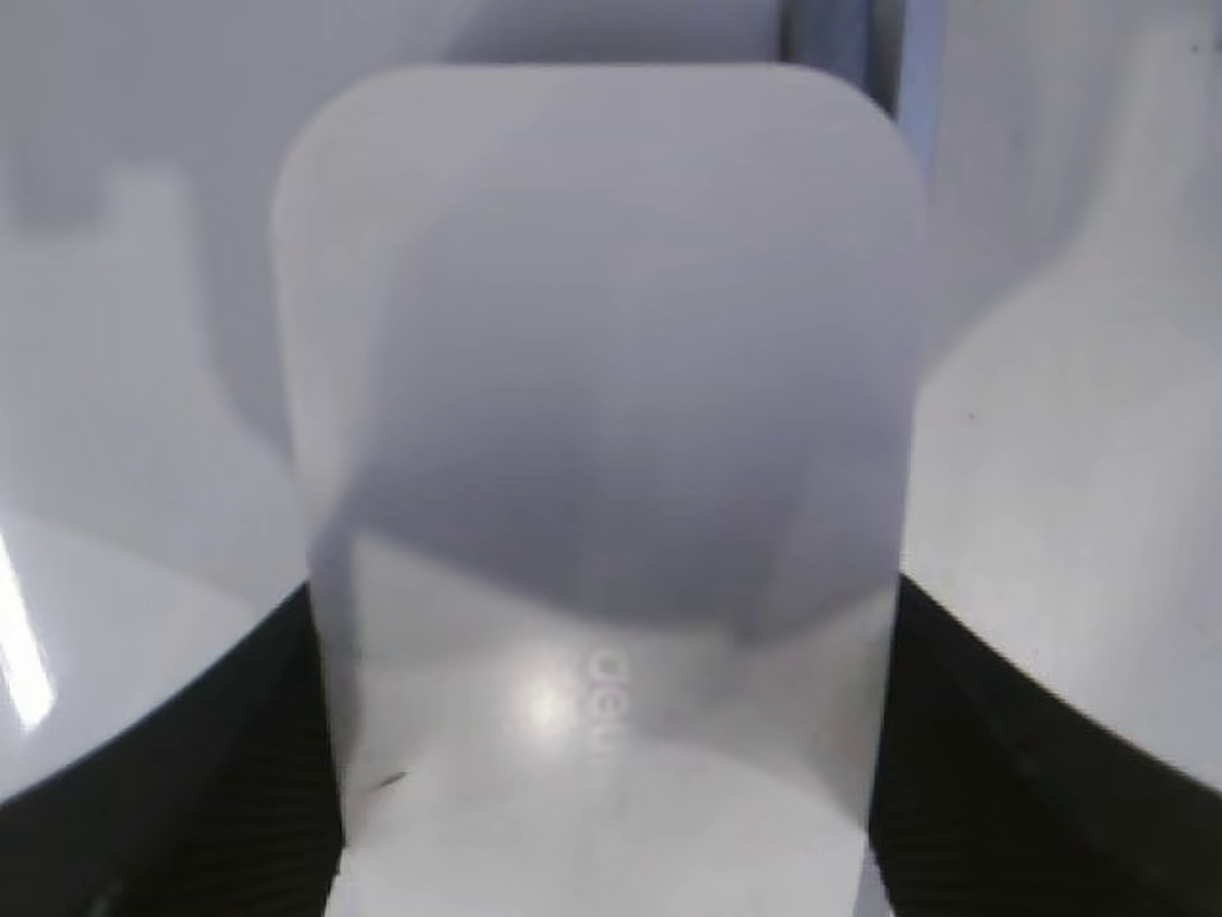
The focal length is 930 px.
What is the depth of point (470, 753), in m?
0.10
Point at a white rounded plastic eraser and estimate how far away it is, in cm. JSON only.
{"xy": [602, 461], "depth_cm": 9.1}
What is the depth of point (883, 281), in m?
0.09
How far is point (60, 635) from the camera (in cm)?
13.4
